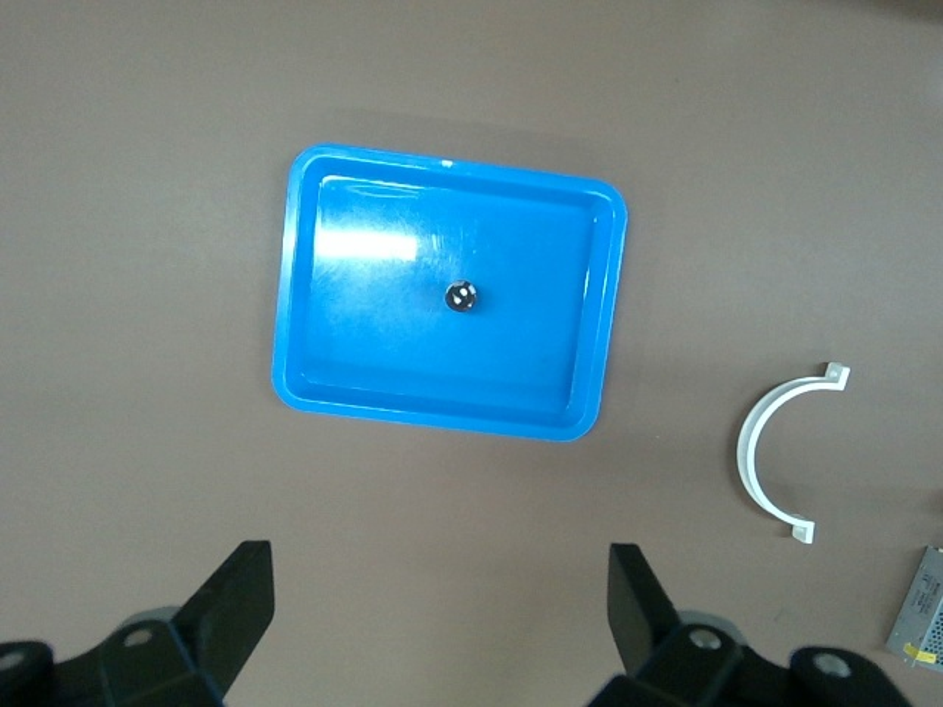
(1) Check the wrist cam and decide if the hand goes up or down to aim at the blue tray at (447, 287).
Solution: I'd say up.
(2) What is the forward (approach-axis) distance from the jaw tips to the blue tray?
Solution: I'd say 0.394 m.
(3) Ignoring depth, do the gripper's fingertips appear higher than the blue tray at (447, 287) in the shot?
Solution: No.
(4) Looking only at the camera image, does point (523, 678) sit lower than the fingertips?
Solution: Yes.
